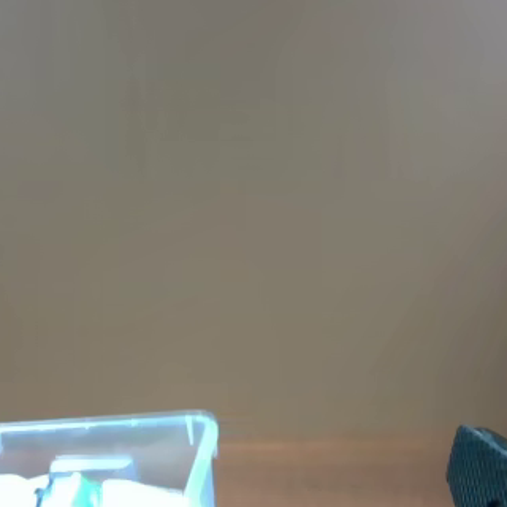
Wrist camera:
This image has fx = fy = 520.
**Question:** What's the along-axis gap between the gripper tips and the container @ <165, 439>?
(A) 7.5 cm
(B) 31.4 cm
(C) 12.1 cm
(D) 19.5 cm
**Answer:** (B) 31.4 cm

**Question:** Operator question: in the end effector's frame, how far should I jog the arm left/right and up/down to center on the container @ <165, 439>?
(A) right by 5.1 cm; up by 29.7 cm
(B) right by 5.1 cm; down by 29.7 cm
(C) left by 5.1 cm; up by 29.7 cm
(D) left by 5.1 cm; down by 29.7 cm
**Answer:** (D) left by 5.1 cm; down by 29.7 cm

